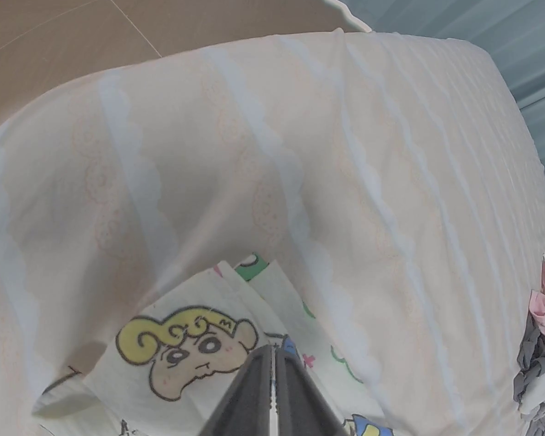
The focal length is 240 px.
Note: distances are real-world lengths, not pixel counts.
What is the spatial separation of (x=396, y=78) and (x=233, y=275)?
271 mm

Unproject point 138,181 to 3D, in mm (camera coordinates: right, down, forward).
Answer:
(-66, -19, 109)

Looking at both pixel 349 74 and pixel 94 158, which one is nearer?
pixel 94 158

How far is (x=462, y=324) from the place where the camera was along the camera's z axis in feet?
0.606

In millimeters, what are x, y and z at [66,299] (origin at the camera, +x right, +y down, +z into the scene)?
(-93, 36, 83)

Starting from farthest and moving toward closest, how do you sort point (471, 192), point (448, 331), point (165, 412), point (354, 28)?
point (354, 28) > point (471, 192) > point (448, 331) > point (165, 412)

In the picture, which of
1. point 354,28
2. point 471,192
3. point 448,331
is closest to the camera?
point 448,331

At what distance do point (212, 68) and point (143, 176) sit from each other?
9.1 cm

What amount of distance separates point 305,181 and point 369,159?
0.067m

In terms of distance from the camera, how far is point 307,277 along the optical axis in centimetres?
13.4

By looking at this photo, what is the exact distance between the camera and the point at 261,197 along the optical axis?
0.435 feet

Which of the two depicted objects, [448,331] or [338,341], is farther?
[448,331]

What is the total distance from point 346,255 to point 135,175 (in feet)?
0.426

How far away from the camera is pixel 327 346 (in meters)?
0.111

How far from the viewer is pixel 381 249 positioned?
0.525 feet

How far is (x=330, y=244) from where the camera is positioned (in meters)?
0.144

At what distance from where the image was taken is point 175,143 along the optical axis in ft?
0.397

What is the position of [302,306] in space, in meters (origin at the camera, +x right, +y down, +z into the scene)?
(0.016, 0.045, 0.117)

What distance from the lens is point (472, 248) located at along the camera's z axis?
0.214m

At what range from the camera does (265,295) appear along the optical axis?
0.354ft

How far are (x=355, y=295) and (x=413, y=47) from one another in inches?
14.80

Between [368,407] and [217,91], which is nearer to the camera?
[368,407]

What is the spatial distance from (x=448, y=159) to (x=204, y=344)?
11.51 inches
